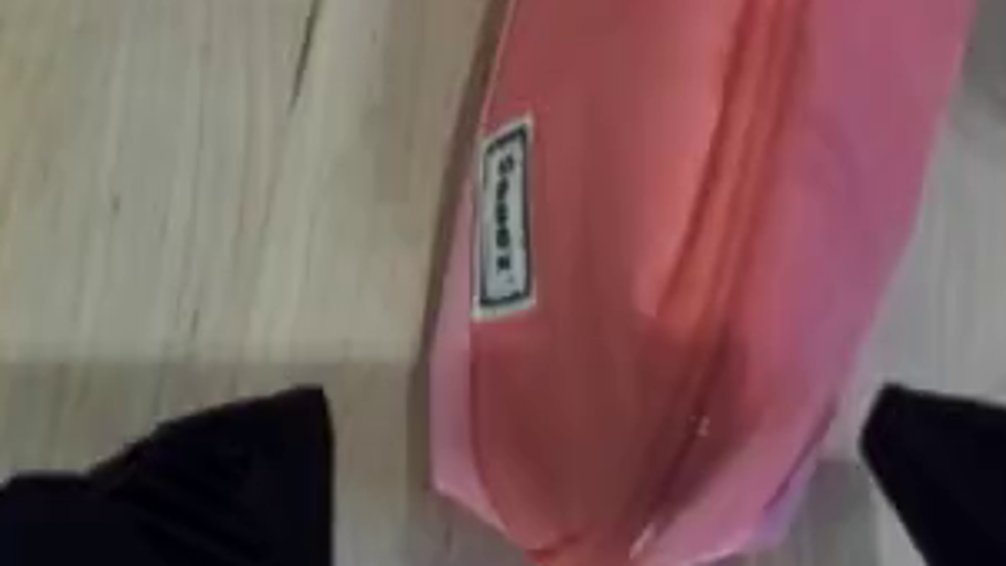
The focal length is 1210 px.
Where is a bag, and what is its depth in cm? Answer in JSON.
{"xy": [734, 121], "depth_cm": 18.7}
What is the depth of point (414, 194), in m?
0.274
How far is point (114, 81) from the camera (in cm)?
27.2
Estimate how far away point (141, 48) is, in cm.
27.4
